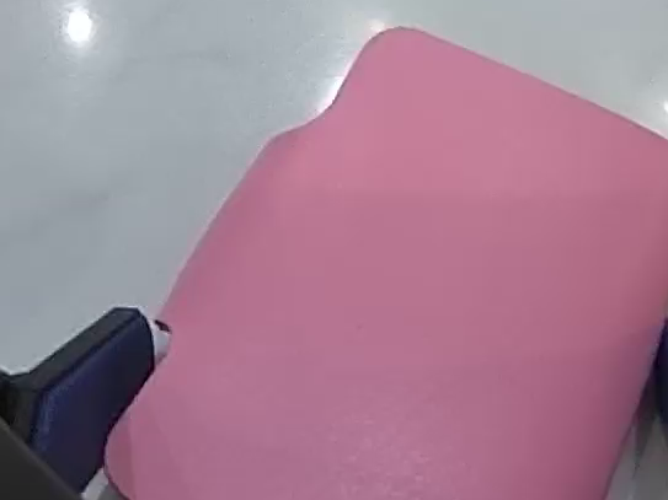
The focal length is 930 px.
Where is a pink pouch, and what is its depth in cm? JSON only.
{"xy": [412, 323], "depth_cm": 12.9}
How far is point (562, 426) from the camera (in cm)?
12.1
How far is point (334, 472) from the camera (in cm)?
11.6
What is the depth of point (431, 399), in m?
0.122
